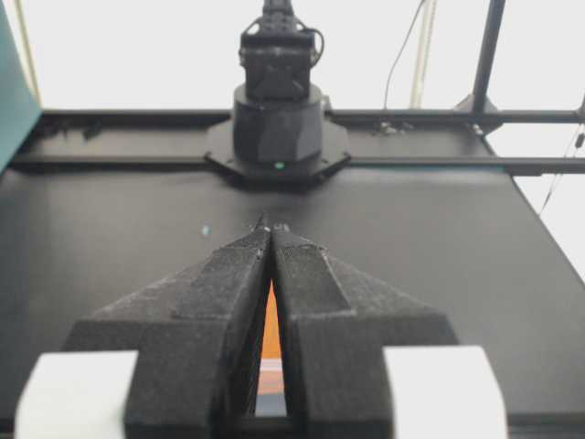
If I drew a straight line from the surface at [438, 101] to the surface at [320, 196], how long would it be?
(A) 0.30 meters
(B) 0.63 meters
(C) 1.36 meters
(B)

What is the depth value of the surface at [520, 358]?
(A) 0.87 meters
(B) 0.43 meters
(B)

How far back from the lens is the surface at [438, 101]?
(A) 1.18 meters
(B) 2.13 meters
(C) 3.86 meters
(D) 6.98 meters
(A)

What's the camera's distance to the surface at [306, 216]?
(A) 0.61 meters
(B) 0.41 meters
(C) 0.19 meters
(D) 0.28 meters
(A)

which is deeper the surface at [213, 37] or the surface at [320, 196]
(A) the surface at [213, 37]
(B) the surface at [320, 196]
(A)

